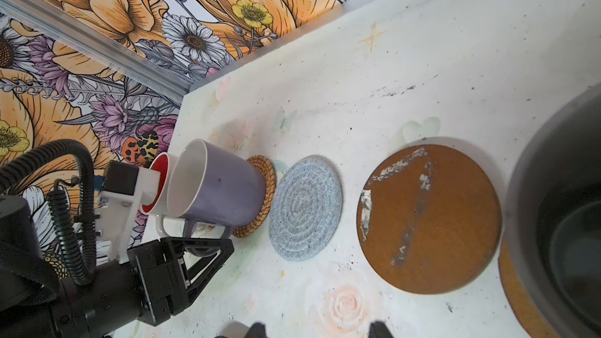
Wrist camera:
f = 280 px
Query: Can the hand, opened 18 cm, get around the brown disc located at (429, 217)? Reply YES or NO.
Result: YES.
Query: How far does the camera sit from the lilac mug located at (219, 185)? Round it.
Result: 30 cm.
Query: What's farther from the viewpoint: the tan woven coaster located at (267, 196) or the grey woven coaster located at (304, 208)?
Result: The tan woven coaster.
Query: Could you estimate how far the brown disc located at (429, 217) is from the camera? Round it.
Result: 21 cm.
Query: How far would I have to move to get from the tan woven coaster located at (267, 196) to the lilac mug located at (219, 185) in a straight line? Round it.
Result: 7 cm.
